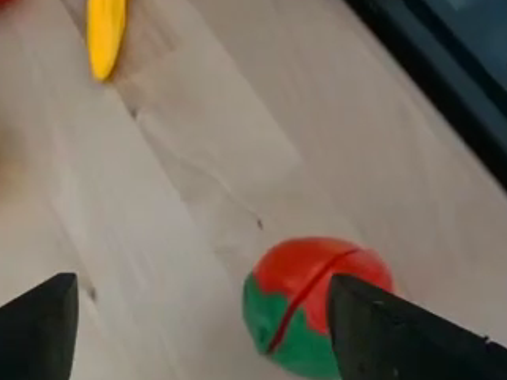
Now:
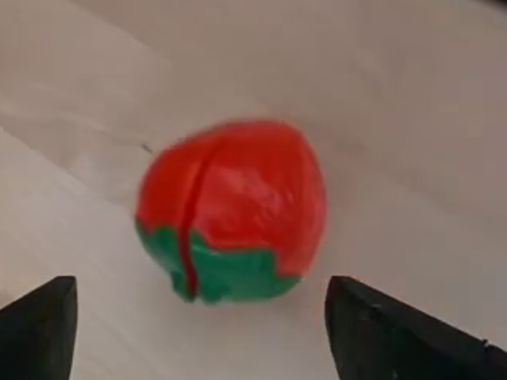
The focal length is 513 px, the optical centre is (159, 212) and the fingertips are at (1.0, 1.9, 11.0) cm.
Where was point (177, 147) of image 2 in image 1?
[305, 241]
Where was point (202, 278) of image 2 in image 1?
[284, 343]
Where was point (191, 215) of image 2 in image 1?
[304, 296]
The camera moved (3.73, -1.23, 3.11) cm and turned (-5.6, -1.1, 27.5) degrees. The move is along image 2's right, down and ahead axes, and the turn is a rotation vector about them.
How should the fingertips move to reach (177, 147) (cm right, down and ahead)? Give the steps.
Same point in image 1: (305, 241)
Lens distortion: small
Without the rotation = (305, 241) rotated by (5.6, 1.1, -27.5) degrees = (301, 119)
Parallax in x = 301 − 177 = 124 px
Pixels from centre = 301 − 159 = 142 px
Depth = (focal length × move right − pixels from centre × move ahead) / parallax = (513 × 3.73 − 142 × 3.11) / 124 = (1913.49 − 441.62) / 124 = 1471.87 / 124 = 11.9 cm
Right of the camera = (x − centre x) × depth / focal length = (177 − 159) × 11.9 / 513 = 0.4 cm
Down from the camera = (y − centre y) × depth / focal length = (147 − 212) × 11.9 / 513 = -1.5 cm
From the fingertips = (right, down, depth) − fingertips = (0.4, -1.5, 11.9) − (1.0, 1.9, 11.0) = (-0.6, -3.4, 0.9) cm
Between the fingers? no
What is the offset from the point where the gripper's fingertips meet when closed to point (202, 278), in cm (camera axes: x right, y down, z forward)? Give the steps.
Same point in image 1: (284, 343)
Lens distortion: small
Without the rotation = (284, 343) rotated by (5.6, 1.1, -27.5) degrees = (327, 220)
Parallax in x = 327 − 202 = 125 px
Pixels from centre = 327 − 159 = 168 px
Depth = (focal length × move right − pixels from centre × move ahead) / parallax = (513 × 3.73 − 168 × 3.11) / 125 = (1913.49 − 522.48) / 125 = 1391.01 / 125 = 11.1 cm
Right of the camera = (x − centre x) × depth / focal length = (202 − 159) × 11.1 / 513 = 0.9 cm
Down from the camera = (y − centre y) × depth / focal length = (278 − 212) × 11.1 / 513 = 1.4 cm
From the fingertips = (right, down, depth) − fingertips = (0.9, 1.4, 11.1) − (1.0, 1.9, 11.0) = (-0.1, -0.5, 0.1) cm
Between the fingers? yes
